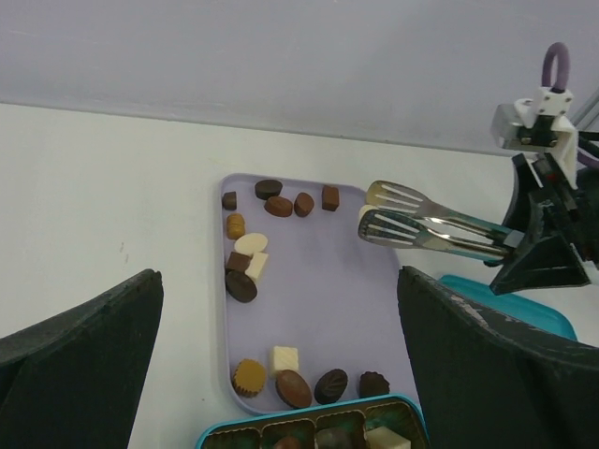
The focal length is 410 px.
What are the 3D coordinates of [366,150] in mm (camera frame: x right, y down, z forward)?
(112, -126, 688)

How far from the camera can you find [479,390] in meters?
0.09

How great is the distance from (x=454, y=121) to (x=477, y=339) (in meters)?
0.75

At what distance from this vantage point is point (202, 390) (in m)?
0.34

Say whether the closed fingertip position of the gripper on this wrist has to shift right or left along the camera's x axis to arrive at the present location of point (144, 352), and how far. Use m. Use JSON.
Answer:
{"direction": "left", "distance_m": 0.041}

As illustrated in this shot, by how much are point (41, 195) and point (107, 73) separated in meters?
0.21

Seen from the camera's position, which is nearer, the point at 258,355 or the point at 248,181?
the point at 258,355

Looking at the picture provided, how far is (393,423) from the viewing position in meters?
0.33

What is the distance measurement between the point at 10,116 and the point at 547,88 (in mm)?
589

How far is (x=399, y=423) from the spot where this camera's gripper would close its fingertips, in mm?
250

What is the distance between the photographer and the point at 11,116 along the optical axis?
0.50 metres

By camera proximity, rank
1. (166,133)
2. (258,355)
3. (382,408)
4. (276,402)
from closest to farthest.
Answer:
(382,408) < (276,402) < (258,355) < (166,133)

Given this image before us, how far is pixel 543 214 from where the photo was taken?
32.5cm

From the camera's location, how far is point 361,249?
514 mm

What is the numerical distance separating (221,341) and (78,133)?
0.35 m

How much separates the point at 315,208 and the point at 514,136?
10.83 inches

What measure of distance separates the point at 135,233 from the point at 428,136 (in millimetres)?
572

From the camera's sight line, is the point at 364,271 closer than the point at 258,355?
No

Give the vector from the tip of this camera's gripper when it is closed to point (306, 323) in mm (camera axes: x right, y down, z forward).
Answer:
(14, 83, 268)

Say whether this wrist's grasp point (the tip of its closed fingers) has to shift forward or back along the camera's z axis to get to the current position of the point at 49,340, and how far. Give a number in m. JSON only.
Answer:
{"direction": "back", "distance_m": 0.069}

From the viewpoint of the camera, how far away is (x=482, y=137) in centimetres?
81.4

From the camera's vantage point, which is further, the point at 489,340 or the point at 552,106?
the point at 552,106

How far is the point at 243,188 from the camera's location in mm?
531

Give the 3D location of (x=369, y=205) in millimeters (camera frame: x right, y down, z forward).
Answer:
(67, -19, 398)

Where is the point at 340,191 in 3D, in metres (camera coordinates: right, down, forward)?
(0.058, -0.048, 0.584)

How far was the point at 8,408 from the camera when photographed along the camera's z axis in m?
0.06

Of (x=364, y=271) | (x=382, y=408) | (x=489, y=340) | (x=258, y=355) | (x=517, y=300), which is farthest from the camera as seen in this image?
(x=517, y=300)
